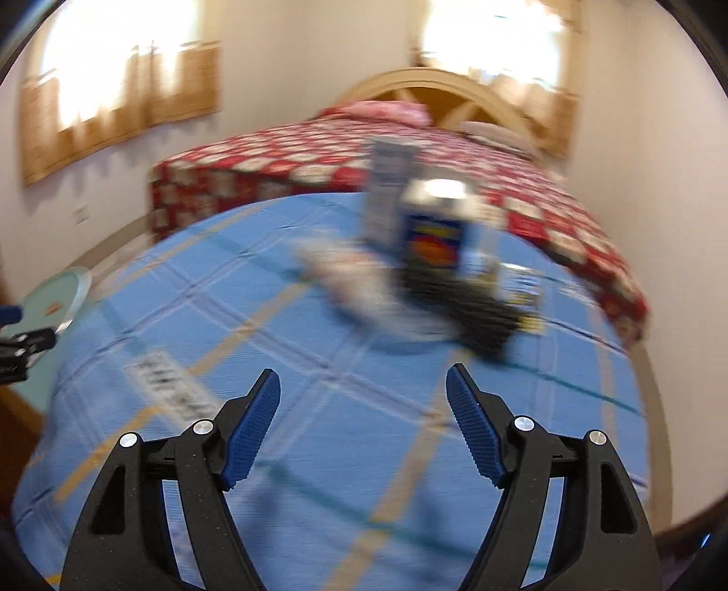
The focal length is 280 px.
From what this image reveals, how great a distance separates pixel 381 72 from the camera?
1.899 metres

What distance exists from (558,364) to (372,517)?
8.05 inches

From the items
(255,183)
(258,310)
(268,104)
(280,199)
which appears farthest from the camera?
(268,104)

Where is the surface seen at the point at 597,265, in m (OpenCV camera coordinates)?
(0.494, -0.069, 0.426)

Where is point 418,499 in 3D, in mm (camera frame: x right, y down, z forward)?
(34, 115, 128)

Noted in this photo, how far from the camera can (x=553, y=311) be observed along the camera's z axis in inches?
10.26

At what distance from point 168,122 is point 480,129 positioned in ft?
7.311

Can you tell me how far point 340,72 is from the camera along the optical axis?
1998 mm

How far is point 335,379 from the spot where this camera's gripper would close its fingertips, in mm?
66

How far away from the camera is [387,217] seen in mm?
315

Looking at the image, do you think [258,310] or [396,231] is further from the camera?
[396,231]

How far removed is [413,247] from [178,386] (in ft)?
0.853

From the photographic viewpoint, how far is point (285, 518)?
0.370 ft

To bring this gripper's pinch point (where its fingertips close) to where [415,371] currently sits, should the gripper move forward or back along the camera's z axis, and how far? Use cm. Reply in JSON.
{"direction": "forward", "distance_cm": 7.2}

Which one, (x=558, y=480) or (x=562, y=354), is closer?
(x=558, y=480)

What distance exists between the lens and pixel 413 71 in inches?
70.38

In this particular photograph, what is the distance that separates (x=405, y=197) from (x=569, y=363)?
242 mm

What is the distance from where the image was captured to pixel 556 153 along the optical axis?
170.5 cm

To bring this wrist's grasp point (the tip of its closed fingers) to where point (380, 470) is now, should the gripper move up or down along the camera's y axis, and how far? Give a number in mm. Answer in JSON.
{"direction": "down", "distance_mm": 64}

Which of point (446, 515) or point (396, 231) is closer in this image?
point (446, 515)

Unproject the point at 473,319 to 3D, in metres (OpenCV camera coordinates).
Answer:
(0.094, 0.018, 0.218)

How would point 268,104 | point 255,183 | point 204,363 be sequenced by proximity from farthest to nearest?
point 268,104
point 255,183
point 204,363

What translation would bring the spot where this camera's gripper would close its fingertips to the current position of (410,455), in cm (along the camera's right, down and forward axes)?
(3.0, 5.9, 2.1)

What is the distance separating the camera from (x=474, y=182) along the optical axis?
0.852ft

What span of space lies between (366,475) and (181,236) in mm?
344

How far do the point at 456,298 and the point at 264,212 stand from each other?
28.3 centimetres

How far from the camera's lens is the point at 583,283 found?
1.495 feet
